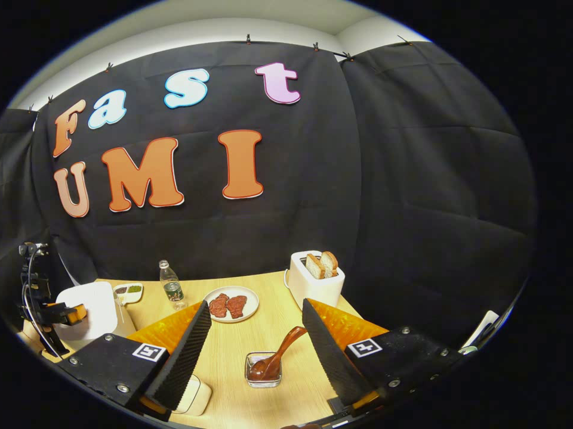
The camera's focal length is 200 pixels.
Estimate the camera's range to pixel (395, 121). A rough figure will do.
=> 62 cm
Which is the closer of the two, the toaster located at (316, 285) or pixel (392, 321)?
=> the toaster located at (316, 285)
Depth of pixel (359, 298) minus depth of pixel (227, 76)? A rough figure will do.
=> 29 cm
From the camera's point of view, is pixel (168, 182) or pixel (193, 280) farther away?
=> pixel (193, 280)
